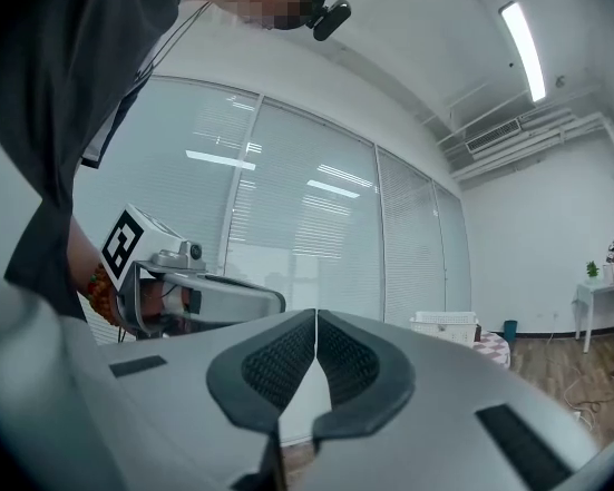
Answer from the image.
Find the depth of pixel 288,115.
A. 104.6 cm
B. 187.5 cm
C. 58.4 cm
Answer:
A. 104.6 cm
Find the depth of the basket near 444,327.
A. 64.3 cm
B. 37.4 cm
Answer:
A. 64.3 cm
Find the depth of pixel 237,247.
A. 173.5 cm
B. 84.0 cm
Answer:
B. 84.0 cm
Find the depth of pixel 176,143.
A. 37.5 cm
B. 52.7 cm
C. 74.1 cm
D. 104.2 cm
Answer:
C. 74.1 cm
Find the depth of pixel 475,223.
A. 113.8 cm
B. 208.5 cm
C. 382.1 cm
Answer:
B. 208.5 cm
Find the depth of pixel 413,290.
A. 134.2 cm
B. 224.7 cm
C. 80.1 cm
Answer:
A. 134.2 cm
